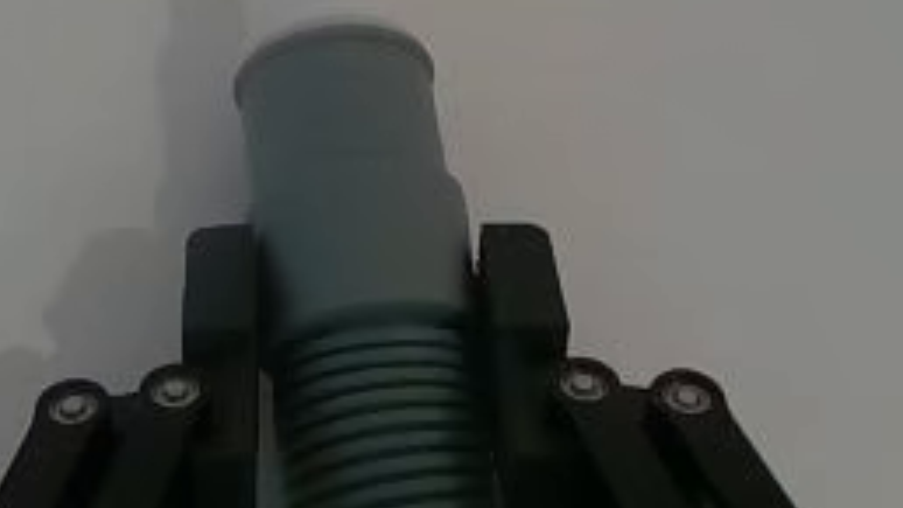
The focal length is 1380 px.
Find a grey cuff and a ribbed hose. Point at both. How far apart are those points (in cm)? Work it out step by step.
Grey cuff: at (344, 134), depth ≈ 16.4 cm
Ribbed hose: at (358, 432), depth ≈ 14.8 cm
Offset in the image plane ≈ 3.2 cm
Depth offset = 16.4 − 14.8 = 1.6 cm
Straight-line distance = √(offset in the image plane² + depth offset²) = √(3.2² + 1.6²) = 3.6 cm
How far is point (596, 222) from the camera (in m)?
0.180
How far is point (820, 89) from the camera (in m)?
0.198
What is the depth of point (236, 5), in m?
0.182
